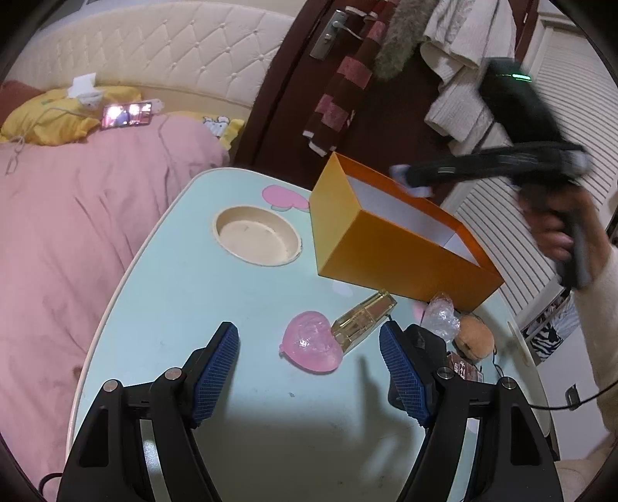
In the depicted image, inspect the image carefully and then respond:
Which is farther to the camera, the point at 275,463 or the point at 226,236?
the point at 226,236

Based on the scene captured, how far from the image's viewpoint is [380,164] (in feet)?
2.475

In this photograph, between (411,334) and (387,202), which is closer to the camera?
(411,334)

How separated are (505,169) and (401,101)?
2.274 ft

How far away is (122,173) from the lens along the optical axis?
0.298m

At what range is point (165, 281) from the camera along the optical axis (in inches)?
5.11

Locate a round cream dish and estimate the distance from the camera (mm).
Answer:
(257, 236), 214 mm

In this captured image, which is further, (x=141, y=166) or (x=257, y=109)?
(x=257, y=109)

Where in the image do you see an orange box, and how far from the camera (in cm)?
[389,247], 17.4 cm

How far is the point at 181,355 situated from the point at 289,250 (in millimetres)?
135

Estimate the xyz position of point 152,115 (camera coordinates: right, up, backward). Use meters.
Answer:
(-0.456, 0.428, -0.482)

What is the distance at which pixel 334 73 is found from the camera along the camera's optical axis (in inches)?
21.53

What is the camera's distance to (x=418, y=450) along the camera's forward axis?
4.13 inches

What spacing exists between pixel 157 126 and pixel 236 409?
0.676 metres

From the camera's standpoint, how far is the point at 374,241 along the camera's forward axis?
0.557 ft

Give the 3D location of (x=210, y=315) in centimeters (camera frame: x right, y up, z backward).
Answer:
(-5.8, -3.1, -12.9)

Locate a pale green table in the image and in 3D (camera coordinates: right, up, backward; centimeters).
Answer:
(185, 309), at (-7.2, -2.7, -12.4)

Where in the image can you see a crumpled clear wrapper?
(440,314)

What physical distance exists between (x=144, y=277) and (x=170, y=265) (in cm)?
2.1

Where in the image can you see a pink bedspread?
(77, 216)

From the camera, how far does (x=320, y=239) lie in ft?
0.698

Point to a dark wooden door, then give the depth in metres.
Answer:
(301, 77), 0.558 metres

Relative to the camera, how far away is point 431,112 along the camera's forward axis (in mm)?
590
